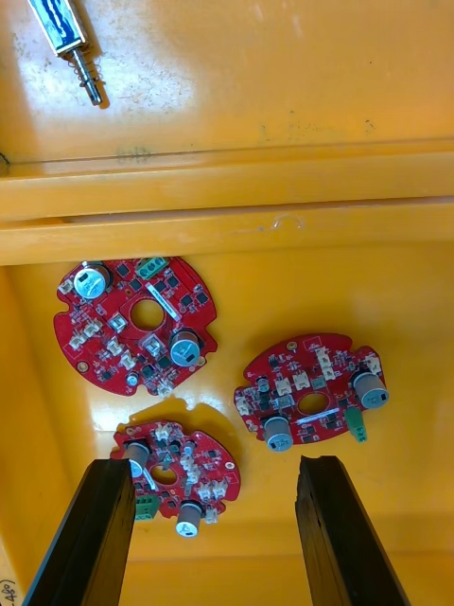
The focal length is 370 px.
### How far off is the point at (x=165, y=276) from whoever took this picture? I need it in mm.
I'd say 211 millimeters.

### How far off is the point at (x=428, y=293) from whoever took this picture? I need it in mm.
I'd say 214 millimeters.

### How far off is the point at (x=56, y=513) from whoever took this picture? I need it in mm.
I'd say 255 millimeters.

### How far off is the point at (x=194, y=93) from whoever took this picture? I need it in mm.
I'd say 179 millimeters.

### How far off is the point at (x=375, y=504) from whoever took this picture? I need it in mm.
I'd say 276 millimeters.

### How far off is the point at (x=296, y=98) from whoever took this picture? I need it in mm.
I'd say 179 millimeters.

